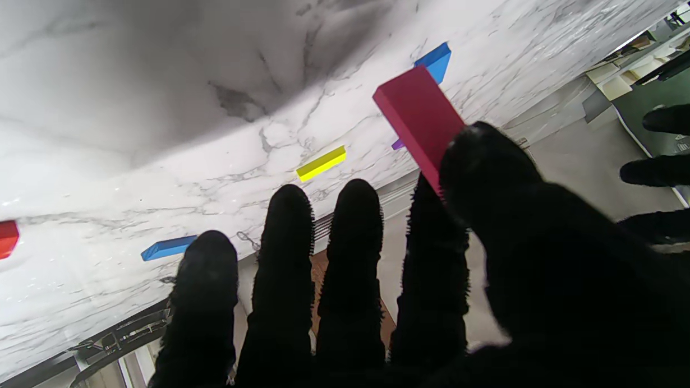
**Question:** How far is the spot at (65, 218) from me, looking through this camera? Tell me briefly.
**Answer:** It's roughly 13.2 centimetres from the lens.

**Question:** How far is the pink domino at (417, 116) from me, looking through this camera? Tell me briefly.
**Answer:** It's roughly 9.3 centimetres from the lens.

**Question:** How far is the spot at (142, 7) from me, looking through this camera? Tell me briefly.
**Answer:** It's roughly 6.9 centimetres from the lens.

